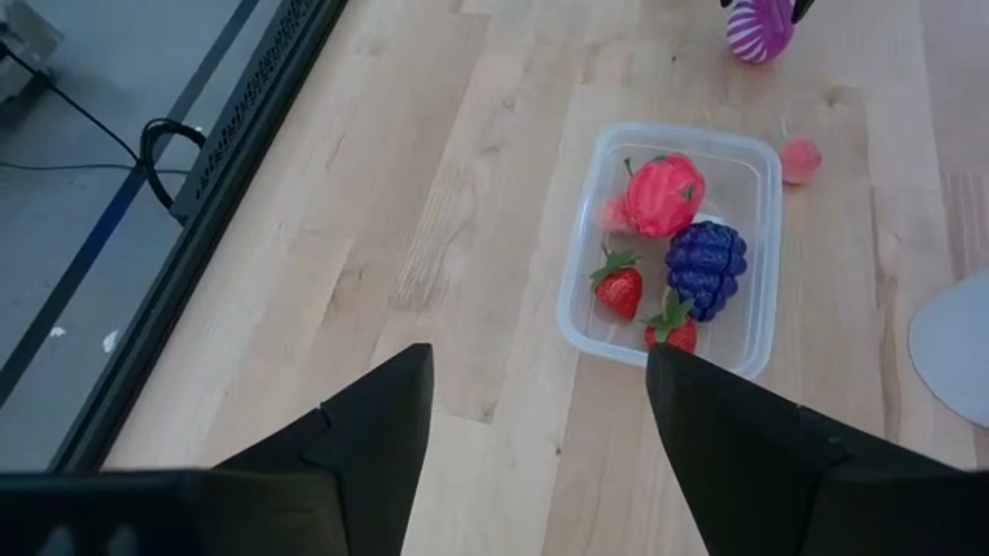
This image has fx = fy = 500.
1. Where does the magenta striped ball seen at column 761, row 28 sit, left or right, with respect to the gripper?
Right
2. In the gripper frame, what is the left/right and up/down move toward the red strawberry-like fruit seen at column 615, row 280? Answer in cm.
6.6 cm to the right, 5.5 cm down
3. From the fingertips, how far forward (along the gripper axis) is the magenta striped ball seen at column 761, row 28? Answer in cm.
35.3 cm
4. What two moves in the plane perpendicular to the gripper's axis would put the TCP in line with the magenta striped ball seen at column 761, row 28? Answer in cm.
20.2 cm to the right, 11.3 cm up
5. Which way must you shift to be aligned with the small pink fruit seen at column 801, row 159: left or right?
Right
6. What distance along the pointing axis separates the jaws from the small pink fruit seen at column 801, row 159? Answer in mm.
275 mm
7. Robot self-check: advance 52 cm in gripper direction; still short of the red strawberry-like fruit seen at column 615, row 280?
No
